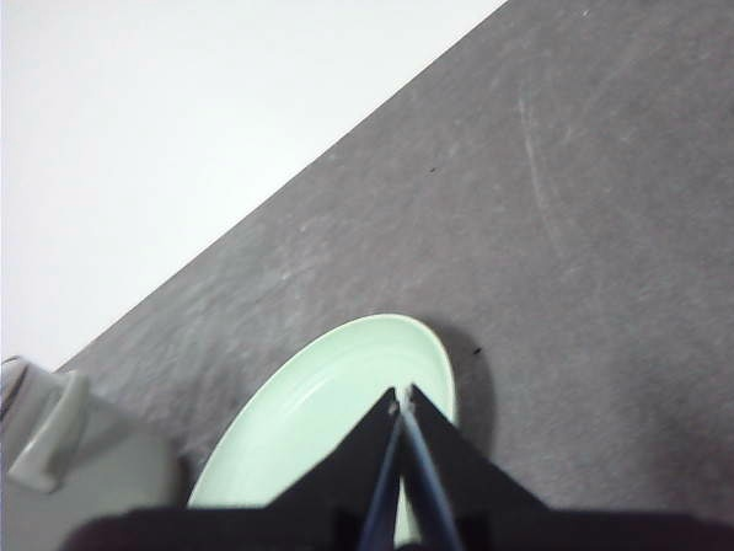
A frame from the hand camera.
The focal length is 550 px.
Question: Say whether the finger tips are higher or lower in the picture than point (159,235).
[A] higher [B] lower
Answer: [B] lower

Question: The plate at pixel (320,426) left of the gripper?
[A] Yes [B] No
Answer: [A] Yes

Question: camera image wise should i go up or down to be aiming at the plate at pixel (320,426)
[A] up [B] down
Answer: [B] down

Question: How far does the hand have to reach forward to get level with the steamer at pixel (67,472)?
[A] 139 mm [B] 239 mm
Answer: [A] 139 mm

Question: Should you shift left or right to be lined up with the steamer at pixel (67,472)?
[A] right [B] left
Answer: [B] left

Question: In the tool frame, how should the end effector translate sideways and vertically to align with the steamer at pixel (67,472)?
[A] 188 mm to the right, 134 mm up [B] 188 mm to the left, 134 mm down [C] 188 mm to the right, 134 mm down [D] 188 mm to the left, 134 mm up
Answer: [B] 188 mm to the left, 134 mm down

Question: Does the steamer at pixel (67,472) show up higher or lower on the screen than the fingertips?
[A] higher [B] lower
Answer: [B] lower

